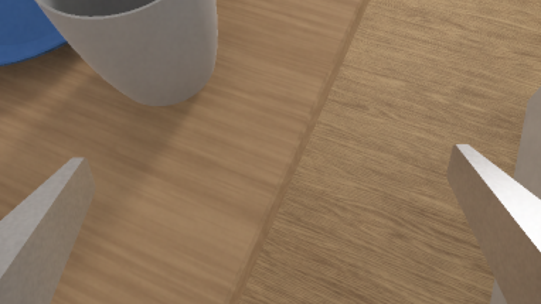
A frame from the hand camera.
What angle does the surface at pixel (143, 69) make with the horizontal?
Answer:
85°
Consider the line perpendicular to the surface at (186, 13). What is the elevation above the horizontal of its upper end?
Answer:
1°
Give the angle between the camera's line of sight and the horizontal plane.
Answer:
65°
